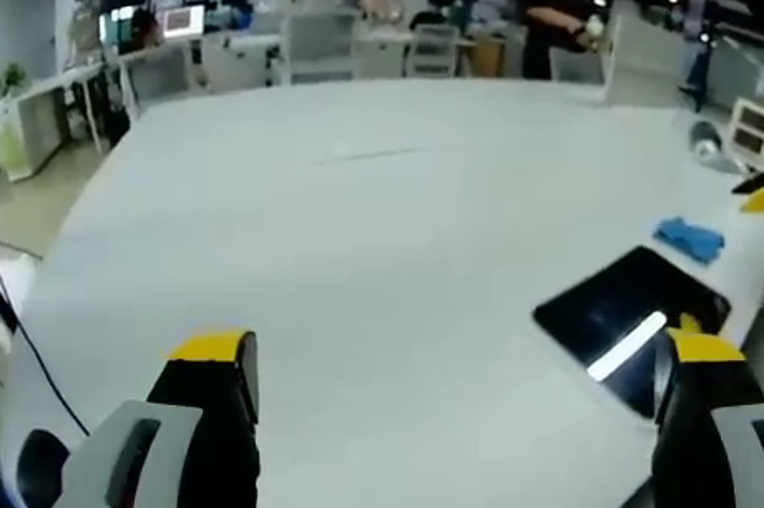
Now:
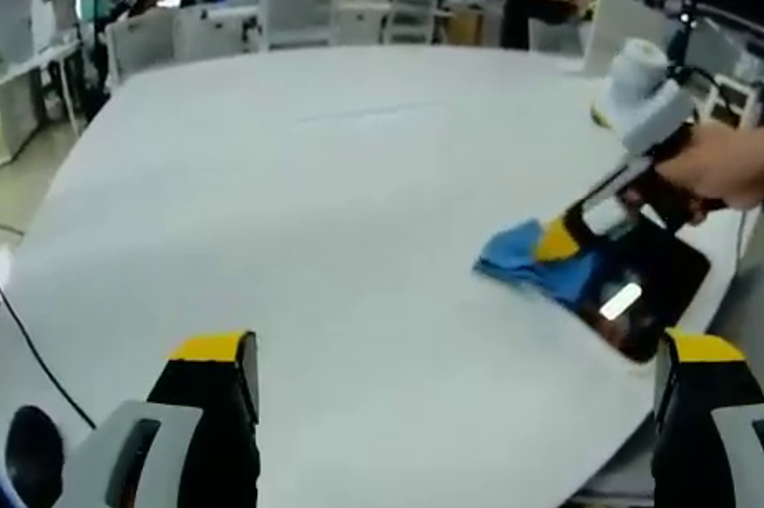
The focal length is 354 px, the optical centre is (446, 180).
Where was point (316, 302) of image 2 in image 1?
[327, 351]
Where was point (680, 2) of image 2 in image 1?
[699, 22]
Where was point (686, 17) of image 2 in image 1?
[706, 37]
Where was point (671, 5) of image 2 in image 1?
[691, 26]
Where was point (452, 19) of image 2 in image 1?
[475, 48]
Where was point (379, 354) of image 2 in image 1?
[387, 404]
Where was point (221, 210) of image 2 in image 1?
[237, 251]
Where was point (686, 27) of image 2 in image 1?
[707, 47]
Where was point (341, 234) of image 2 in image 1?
[354, 281]
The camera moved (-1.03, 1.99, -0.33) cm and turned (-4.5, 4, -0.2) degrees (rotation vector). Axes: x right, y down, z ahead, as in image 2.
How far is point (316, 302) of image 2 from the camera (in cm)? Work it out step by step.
Same point in image 1: (327, 351)
Lens distortion: too large to triangulate
Depth: about 25.4 cm
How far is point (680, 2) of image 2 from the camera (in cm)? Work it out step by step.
Same point in image 1: (699, 22)
Lens distortion: too large to triangulate
Depth: about 159.7 cm
